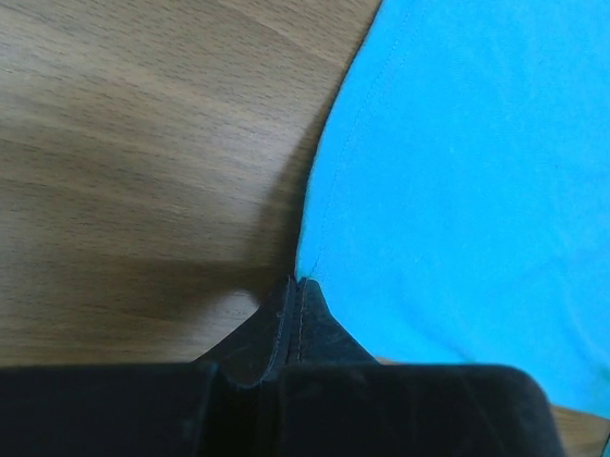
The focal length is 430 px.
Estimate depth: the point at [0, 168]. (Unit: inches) 4.5 inches
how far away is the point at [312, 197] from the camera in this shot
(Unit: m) 0.160 metres
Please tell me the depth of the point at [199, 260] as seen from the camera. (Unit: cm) 14.6 centimetres
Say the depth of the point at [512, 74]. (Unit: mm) 202 millimetres
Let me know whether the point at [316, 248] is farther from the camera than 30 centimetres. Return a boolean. false
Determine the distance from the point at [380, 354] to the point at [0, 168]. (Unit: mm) 159 millimetres
